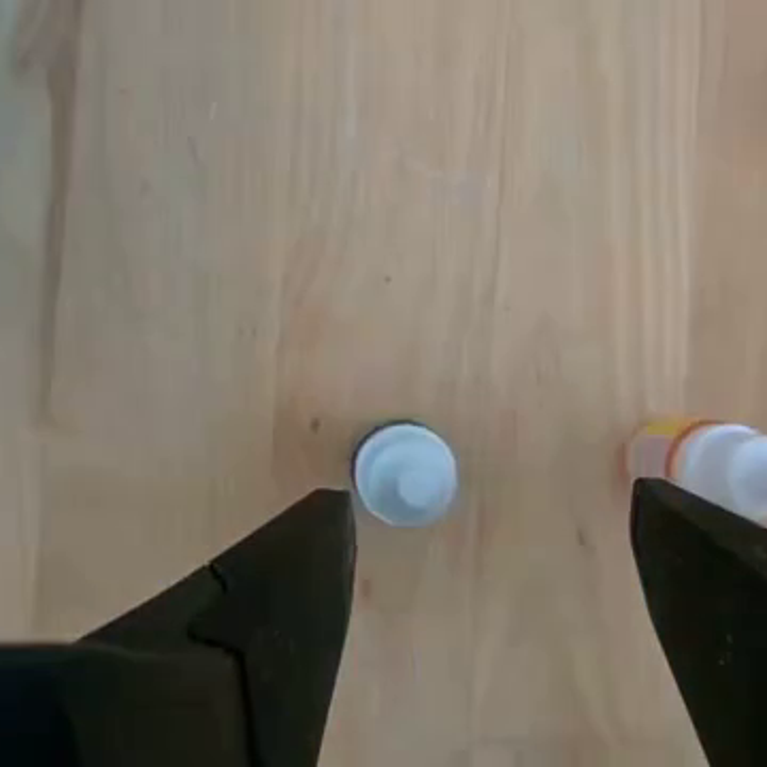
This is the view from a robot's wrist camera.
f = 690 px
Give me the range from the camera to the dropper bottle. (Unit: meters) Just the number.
0.133
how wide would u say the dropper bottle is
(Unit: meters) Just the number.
0.021
